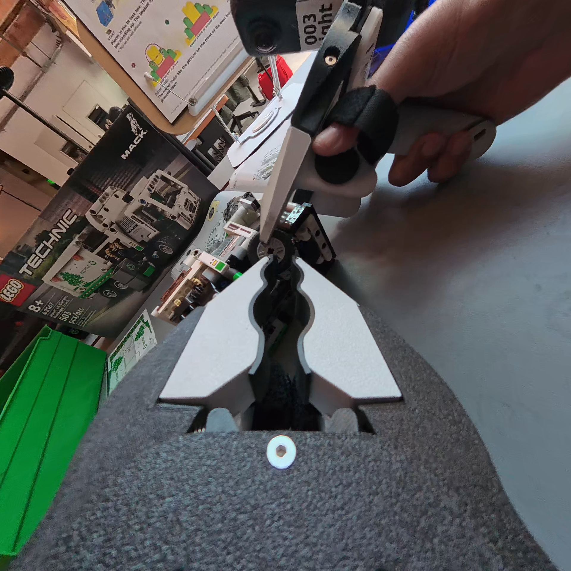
Query: Quick one: the spot at <362, 128> or the spot at <21, 318>, which is farther out from the camera?
Result: the spot at <21, 318>
Query: What's the distance to the spot at <537, 95> from the camera position? Use millimetres.
Result: 137 millimeters
Query: What's the camera's distance to the spot at <558, 143>? Use millimetres.
Result: 152 millimeters
Query: please estimate depth for the spot at <40, 451>
Use millimetres.
Result: 273 millimeters
Query: What distance is there between the spot at <40, 451> and the spot at <442, 350>? Use millimetres.
Result: 422 millimeters
Query: How far does the spot at <442, 350> lie from the point of view of this shot? Use millimetres.
Result: 136 millimeters
Query: I want to know how far the spot at <537, 95> is from the spot at <362, 128>. Use millimetres.
Result: 107 millimeters
Query: what depth is the spot at <527, 348> at
Use millimetres.
Result: 115 millimeters
